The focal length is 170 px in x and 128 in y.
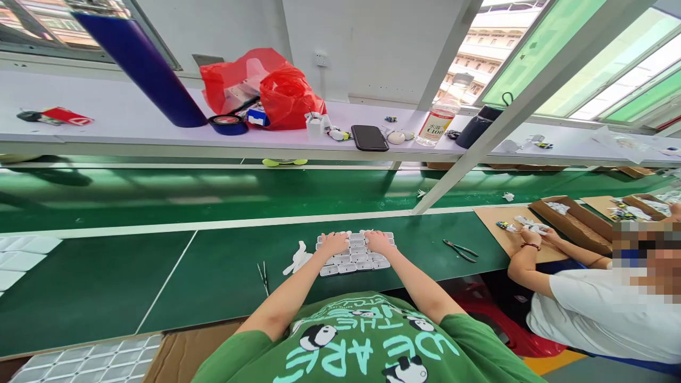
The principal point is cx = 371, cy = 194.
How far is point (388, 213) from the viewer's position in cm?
81.1

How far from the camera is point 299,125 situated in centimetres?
40.3

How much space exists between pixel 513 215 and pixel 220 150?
1668 mm

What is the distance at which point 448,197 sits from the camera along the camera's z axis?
1.00 m

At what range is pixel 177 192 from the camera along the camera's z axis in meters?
1.08

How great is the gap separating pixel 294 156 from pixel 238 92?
21.88 inches

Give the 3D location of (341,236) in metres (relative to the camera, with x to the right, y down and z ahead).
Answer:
(-0.102, 0.193, 0.572)

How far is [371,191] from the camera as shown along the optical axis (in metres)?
0.93

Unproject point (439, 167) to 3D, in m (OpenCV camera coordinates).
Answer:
(0.476, -0.252, 1.161)

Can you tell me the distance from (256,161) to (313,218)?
618mm

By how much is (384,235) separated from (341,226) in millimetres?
192

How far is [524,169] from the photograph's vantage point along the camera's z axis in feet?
4.58

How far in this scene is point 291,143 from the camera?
0.39 m

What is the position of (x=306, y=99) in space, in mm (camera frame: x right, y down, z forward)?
(-151, -292, 386)

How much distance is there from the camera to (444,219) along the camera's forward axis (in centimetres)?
83.9

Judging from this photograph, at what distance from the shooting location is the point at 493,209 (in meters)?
0.94
